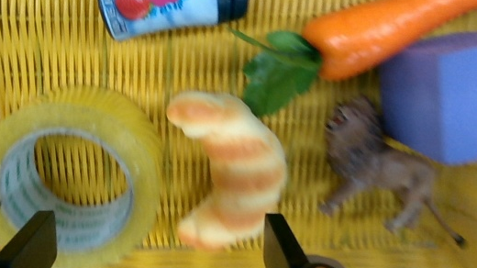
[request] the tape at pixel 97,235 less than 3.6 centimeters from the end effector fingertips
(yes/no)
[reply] no
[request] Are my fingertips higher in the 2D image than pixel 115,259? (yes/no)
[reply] yes
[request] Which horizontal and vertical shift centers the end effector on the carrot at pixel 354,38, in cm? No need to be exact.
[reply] right by 10 centimeters; up by 9 centimeters
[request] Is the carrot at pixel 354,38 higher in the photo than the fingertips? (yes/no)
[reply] yes
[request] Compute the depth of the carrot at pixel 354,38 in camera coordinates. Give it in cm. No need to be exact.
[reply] approx. 20 centimeters
